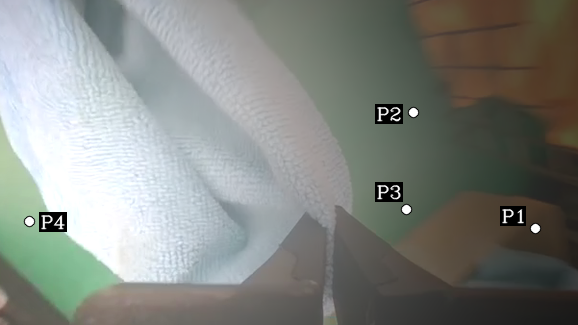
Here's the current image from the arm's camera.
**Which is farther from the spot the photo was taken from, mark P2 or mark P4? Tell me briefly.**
My answer is mark P2.

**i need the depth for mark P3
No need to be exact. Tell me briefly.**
I'd say 0.27 meters.

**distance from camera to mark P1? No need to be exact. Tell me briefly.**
It's roughly 0.27 meters from the lens.

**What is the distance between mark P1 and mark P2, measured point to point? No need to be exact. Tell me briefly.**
approx 0.15 meters

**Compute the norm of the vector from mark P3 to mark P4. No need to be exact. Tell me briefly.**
Roughly 0.27 meters.

